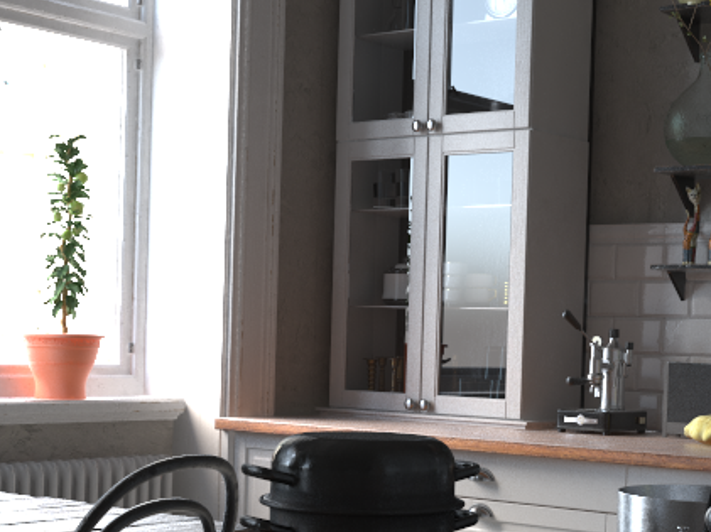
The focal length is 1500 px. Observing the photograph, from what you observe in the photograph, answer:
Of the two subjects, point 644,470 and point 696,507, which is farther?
point 644,470

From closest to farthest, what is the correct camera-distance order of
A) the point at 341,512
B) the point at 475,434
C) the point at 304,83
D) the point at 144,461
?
the point at 341,512
the point at 475,434
the point at 144,461
the point at 304,83

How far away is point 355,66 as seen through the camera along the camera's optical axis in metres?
5.13

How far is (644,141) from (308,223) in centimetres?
117

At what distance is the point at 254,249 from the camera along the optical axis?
4.91m

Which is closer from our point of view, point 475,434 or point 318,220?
point 475,434

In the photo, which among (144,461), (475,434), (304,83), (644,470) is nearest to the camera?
(644,470)

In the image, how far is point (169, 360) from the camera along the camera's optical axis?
4993 millimetres

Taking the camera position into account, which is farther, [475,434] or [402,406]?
[402,406]

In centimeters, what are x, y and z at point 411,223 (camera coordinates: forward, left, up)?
(492, -18, 14)

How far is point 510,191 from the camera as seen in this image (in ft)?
15.3

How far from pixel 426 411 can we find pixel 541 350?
44cm

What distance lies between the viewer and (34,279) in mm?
9150

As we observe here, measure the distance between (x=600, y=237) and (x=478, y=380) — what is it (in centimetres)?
63

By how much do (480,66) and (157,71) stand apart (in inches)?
43.0

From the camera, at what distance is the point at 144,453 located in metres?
4.87

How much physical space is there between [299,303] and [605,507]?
5.25 ft

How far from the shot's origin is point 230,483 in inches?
106

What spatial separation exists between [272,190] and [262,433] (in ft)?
2.76

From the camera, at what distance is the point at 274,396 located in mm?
5009

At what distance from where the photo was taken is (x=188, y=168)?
498 cm

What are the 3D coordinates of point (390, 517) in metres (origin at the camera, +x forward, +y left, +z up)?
(1.30, -0.03, -0.22)

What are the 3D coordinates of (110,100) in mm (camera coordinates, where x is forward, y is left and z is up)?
(9596, 1503, 1016)
